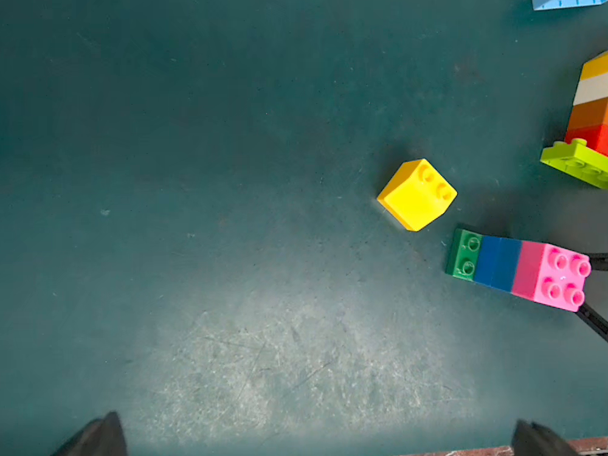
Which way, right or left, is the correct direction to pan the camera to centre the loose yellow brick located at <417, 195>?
right

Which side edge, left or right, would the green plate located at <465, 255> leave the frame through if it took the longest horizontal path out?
left

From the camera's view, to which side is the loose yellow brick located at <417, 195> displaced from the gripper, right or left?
right

